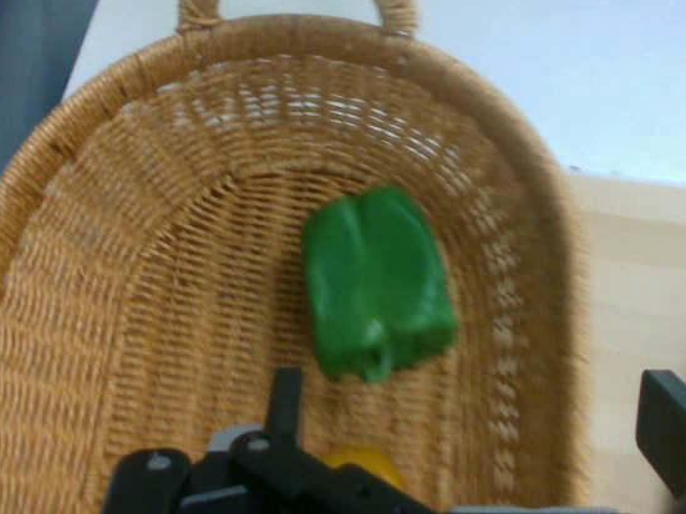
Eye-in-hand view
**How far back from the lens is the green pepper at (376, 284)? Tell me briefly.**
It's about 31.7 cm away.

**Length of the straight line joining the green pepper at (376, 284) and the surface at (158, 106)? Tell me briefly.**
Roughly 14.5 cm in a straight line.

**Depth check: is the surface at (513, 446) in front of the surface at (667, 49) from the camera's point of view? Answer yes or no.**
Yes

**Compare the surface at (76, 322) with the surface at (407, 320): which one is closer to the camera? Tell me briefly.**
It's the surface at (407, 320).

**Along the viewing direction, how far away is the surface at (158, 106)? Tell me briefly.**
Roughly 36.9 cm.

**distance from camera to the surface at (588, 136)? Tell me briefly.**
Roughly 40.6 cm from the viewpoint.

**How far away from the viewer does the surface at (662, 268) sit? Tell me briefly.**
Its depth is about 37.8 cm.

**What's the straight distance from the surface at (662, 268) over to the surface at (513, 446)? Tell me briefly.**
Estimated: 12.5 cm.

